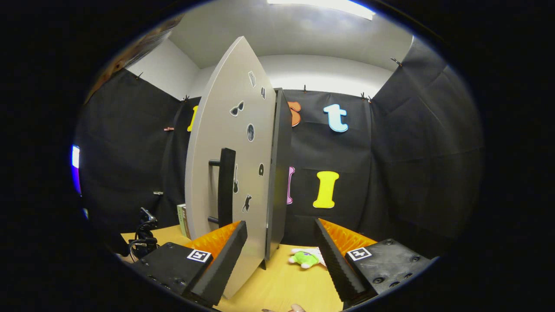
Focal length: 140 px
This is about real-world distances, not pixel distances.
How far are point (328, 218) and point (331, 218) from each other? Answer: 2.5 centimetres.
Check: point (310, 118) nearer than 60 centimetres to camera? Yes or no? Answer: No.
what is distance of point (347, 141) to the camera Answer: 97.5 centimetres.
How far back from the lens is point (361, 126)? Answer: 97.3 centimetres.
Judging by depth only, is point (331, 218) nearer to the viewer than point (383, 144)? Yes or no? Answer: No.
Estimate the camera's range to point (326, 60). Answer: 130.5 centimetres.
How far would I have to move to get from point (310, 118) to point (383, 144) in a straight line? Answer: 60.7 centimetres.
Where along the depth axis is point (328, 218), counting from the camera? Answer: 93.9 centimetres.
